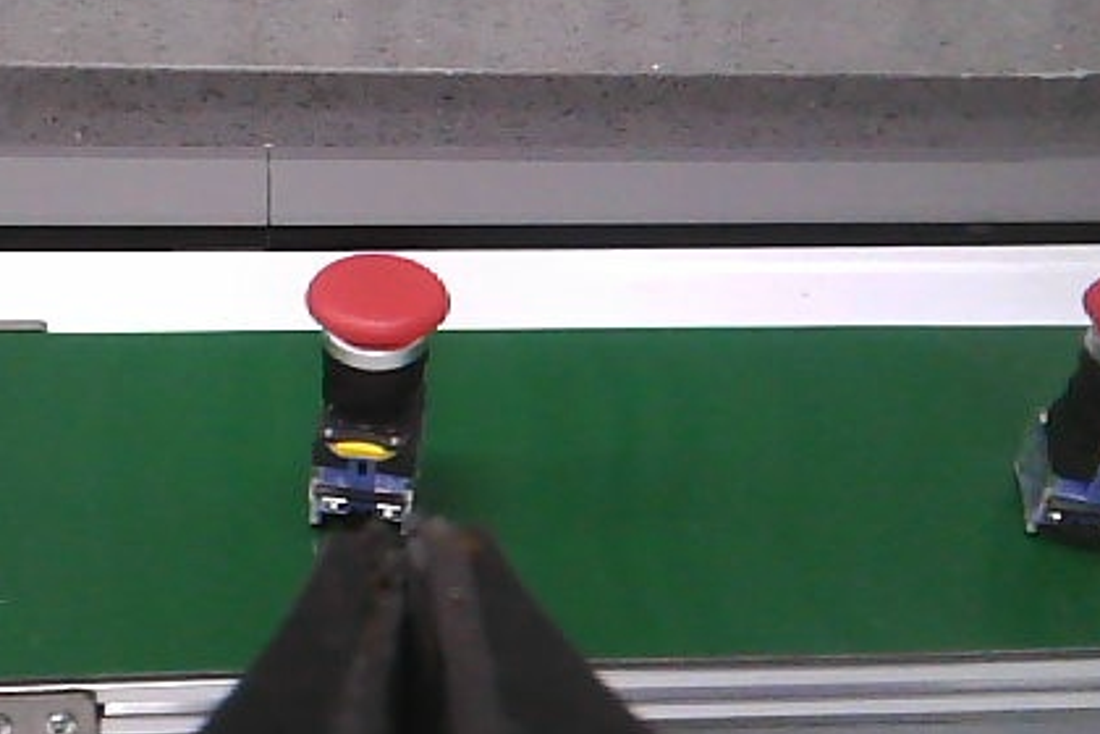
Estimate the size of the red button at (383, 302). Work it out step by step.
True span ≈ 3.8 cm
Opposite edges: (307, 302), (449, 302)
Span in the image = 449 - 307 = 142 px
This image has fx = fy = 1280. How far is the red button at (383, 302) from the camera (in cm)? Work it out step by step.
Depth = focal length × true span / span in the image = 1280 × 3.8 / 142 = 34.3 cm
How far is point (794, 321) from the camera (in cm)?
58.4
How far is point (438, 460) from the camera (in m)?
0.398
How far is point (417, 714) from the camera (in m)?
0.106
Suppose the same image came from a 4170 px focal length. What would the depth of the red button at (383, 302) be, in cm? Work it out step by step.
Depth = focal length × true span / span in the image = 4170 × 3.8 / 142 = 111.6 cm
